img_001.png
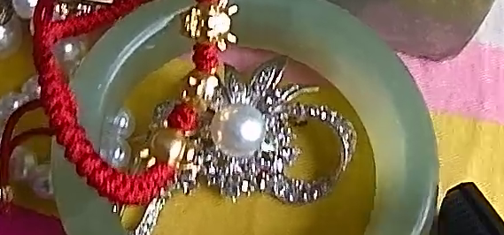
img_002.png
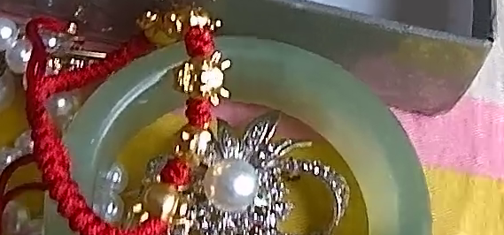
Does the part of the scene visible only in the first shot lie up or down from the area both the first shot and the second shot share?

down

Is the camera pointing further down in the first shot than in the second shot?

yes

